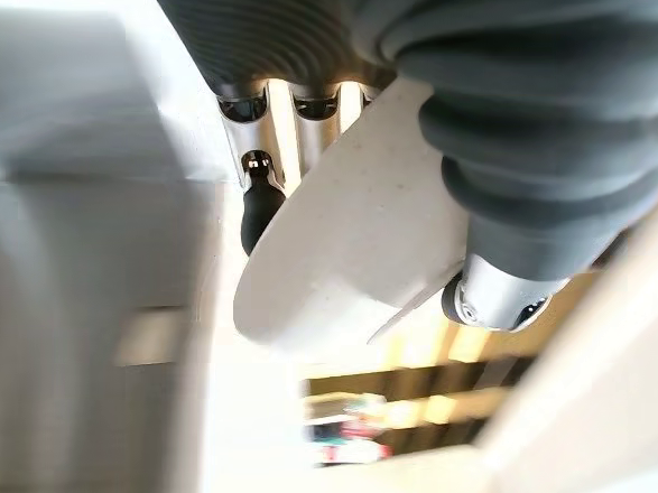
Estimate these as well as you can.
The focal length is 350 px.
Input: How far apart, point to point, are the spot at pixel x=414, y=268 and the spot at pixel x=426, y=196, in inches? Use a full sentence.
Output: The spot at pixel x=414, y=268 and the spot at pixel x=426, y=196 are 0.8 in apart.
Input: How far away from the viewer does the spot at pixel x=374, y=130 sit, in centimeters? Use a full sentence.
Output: From the lens, the spot at pixel x=374, y=130 is about 7.5 cm away.
